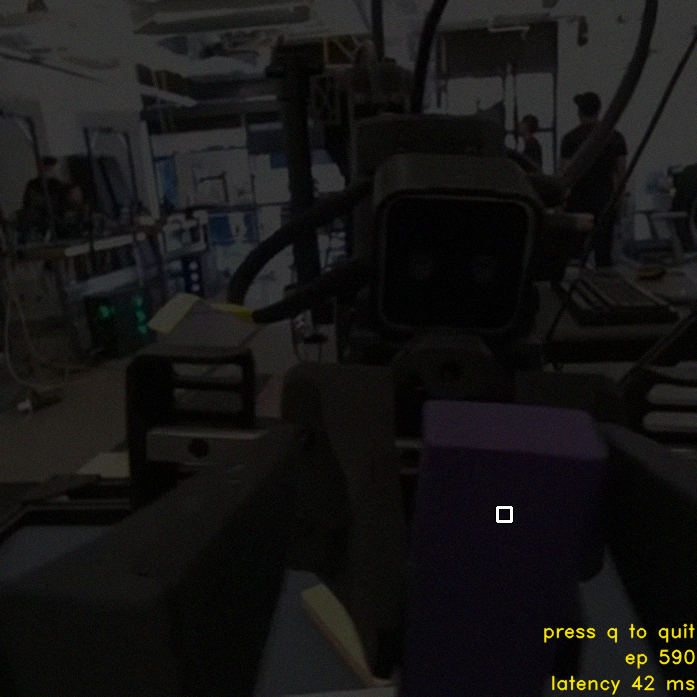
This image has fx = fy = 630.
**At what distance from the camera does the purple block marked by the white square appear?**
roughly 0.088 m

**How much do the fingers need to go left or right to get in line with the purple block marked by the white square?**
right by 0.007 m

